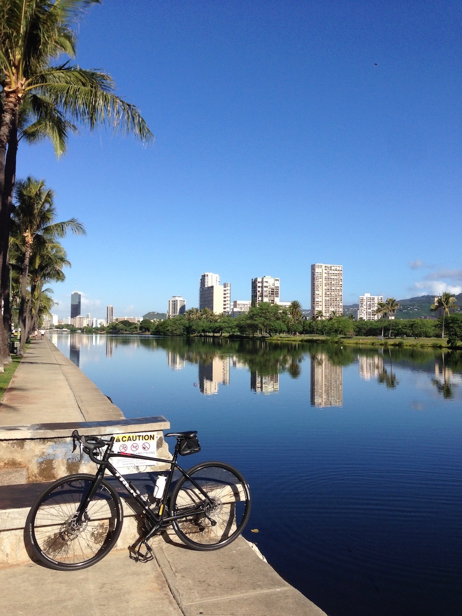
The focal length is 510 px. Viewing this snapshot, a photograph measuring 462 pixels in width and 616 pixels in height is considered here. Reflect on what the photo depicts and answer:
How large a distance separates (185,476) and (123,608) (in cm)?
124

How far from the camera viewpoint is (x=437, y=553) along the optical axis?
7566mm

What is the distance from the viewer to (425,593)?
6.51 meters

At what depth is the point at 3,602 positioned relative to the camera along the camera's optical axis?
3764mm

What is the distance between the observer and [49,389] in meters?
15.6

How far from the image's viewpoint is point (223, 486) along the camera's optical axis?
5.01 meters

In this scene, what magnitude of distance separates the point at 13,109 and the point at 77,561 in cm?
1495

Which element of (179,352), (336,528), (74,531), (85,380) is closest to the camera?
(74,531)

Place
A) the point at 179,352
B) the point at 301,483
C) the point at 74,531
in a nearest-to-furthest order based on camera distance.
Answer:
the point at 74,531
the point at 301,483
the point at 179,352

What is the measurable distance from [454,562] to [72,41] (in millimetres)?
18294

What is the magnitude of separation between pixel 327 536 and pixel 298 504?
1.36 m

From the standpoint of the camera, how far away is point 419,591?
6.55 meters

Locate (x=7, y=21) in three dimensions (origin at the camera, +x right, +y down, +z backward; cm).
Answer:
(-607, -776, -1393)

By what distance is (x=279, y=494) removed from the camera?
9891 mm

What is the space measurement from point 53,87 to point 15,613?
1501 centimetres

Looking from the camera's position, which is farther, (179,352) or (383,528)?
(179,352)

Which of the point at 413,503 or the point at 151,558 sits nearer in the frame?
the point at 151,558

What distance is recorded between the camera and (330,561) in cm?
723

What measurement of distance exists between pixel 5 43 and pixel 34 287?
4172 centimetres

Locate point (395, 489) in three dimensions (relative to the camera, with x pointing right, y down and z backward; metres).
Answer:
(3.32, 3.65, -10.35)

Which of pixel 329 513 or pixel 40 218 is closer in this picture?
pixel 329 513

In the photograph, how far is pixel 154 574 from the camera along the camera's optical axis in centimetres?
434

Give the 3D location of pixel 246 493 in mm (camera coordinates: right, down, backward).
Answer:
(159, 1849, -5117)
